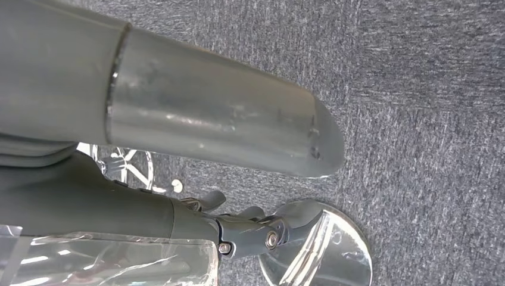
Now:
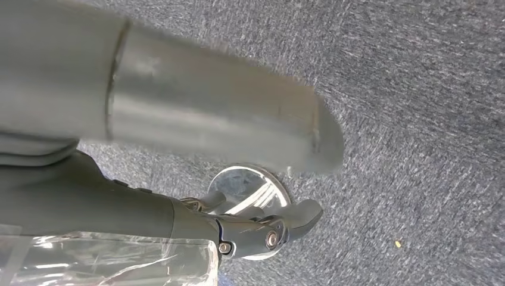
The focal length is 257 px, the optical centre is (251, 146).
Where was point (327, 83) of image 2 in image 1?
[361, 87]
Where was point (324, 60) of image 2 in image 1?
[350, 64]
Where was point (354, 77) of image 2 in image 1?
[389, 72]
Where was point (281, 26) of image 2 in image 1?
[292, 46]
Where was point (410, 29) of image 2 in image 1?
[437, 4]
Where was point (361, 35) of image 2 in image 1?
[383, 27]
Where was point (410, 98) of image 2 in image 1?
[465, 72]
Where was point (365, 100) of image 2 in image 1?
[412, 92]
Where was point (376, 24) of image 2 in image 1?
[396, 11]
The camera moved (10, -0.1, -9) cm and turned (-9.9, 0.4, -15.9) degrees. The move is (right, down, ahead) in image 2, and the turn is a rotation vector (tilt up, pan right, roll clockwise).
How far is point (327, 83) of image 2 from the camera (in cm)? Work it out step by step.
In image 1: (361, 87)
Lens distortion: small
With the camera's turn undone = (361, 87) rotated by (9.9, -0.4, 15.9) degrees = (383, 73)
Shift in x = 383 - 327 = 56 px
Pixels from centre = 383 - 251 = 132 px
Depth = (focal length * move right - pixels from centre * move ahead) / shift = (257 * 10 - 132 * (-9)) / 56 = (2570 - (-1188)) / 56 = 3758 / 56 = 67.1 cm
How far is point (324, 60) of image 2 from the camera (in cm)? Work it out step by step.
In image 1: (350, 64)
Lens distortion: small
With the camera's turn undone = (350, 64) rotated by (9.9, -0.4, 15.9) degrees = (380, 46)
Shift in x = 380 - 324 = 56 px
Pixels from centre = 380 - 251 = 129 px
Depth = (focal length * move right - pixels from centre * move ahead) / shift = (257 * 10 - 129 * (-9)) / 56 = (2570 - (-1161)) / 56 = 3731 / 56 = 66.6 cm
